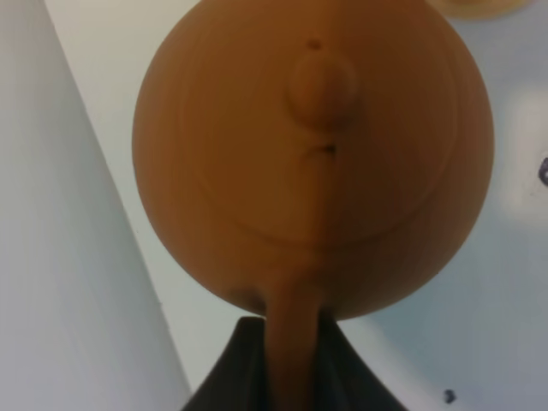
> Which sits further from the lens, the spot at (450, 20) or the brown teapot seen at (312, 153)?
The spot at (450, 20) is deeper.
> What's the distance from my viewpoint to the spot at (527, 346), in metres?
I'd say 0.205 metres.
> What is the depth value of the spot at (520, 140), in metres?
Looks like 0.179 metres.
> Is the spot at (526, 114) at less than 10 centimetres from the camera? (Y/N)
N.
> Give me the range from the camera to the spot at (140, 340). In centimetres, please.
I'd say 37.1 centimetres.
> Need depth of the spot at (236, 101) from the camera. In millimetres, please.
100 millimetres.
